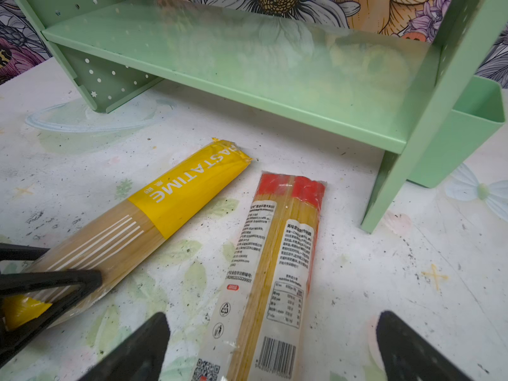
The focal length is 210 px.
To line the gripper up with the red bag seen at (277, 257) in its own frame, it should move 7 mm right and 52 mm down.
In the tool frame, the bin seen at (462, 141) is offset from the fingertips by 203 mm right, 39 mm up and 164 mm forward.
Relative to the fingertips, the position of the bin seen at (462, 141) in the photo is higher.
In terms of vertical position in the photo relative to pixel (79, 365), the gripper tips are further up.
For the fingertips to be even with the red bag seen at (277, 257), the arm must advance 101 mm.
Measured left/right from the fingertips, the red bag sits 7 mm right.
